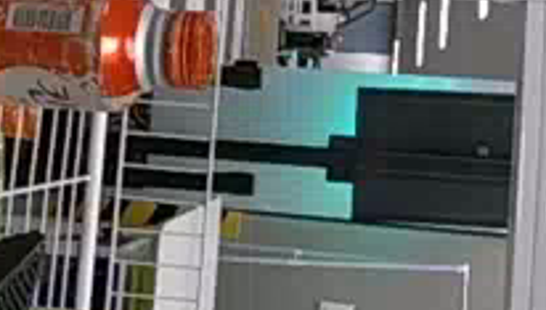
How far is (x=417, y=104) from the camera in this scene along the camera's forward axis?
1.40 metres

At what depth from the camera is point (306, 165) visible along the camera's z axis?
137.4 centimetres

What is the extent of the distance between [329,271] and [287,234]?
201 mm

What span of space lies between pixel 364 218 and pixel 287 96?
0.91 metres

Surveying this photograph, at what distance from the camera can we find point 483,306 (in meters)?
2.03

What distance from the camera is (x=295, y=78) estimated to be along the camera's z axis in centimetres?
222.8

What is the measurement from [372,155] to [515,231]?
0.90 m

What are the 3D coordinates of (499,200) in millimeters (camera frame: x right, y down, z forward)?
(543, 106, 1397)

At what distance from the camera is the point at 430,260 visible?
205.6 centimetres

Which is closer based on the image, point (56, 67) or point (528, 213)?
point (56, 67)

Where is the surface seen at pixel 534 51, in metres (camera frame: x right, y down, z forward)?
(0.206, -0.082, 0.447)

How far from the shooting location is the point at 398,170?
1.36 m

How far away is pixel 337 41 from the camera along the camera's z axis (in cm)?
805.4

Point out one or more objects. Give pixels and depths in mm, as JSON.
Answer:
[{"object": "orange bottle", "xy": [33, 41], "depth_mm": 243}]

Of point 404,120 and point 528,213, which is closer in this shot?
point 528,213

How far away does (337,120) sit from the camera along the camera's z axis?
2247 millimetres

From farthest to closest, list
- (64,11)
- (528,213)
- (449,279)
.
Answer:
(449,279)
(528,213)
(64,11)

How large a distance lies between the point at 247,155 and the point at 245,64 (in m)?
0.38
